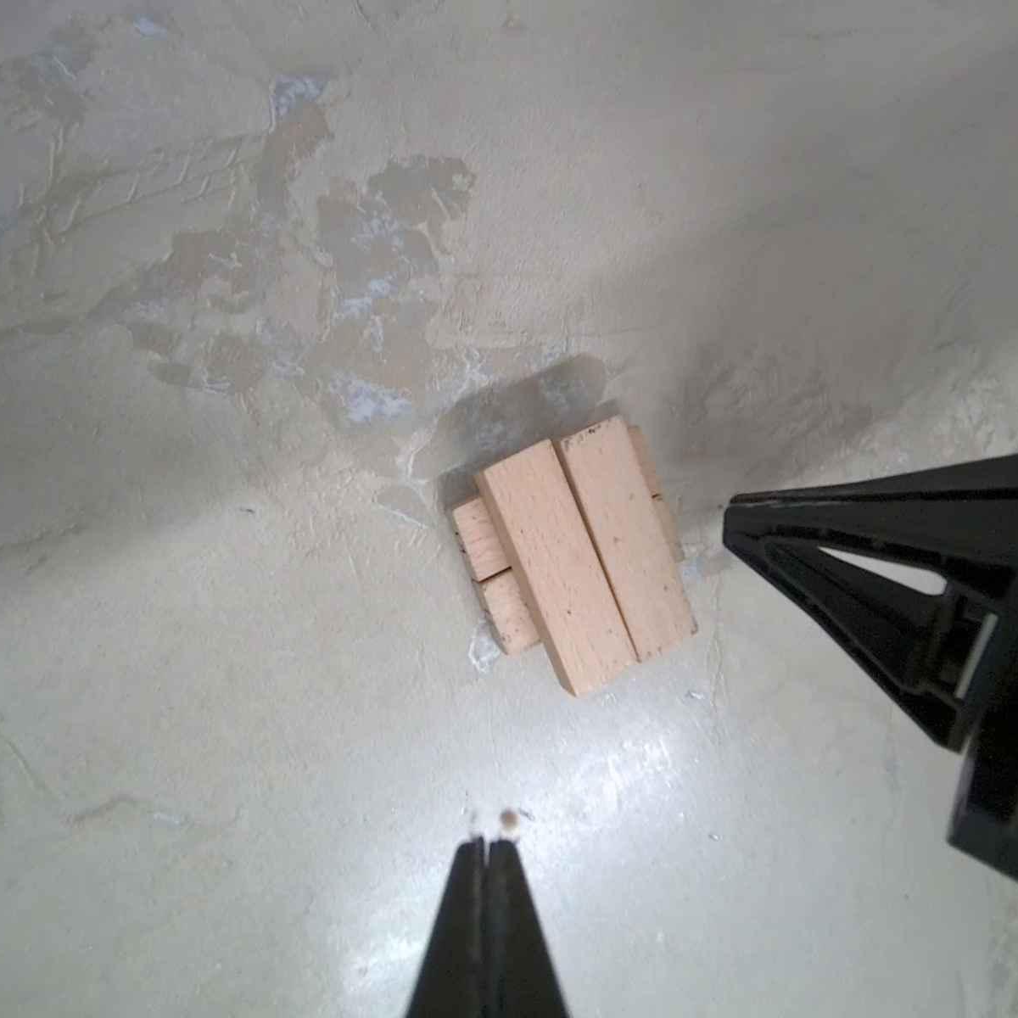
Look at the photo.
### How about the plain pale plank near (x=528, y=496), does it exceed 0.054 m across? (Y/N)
N

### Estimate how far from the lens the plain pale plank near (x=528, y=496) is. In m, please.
0.182 m

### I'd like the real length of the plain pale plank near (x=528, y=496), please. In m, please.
0.075 m

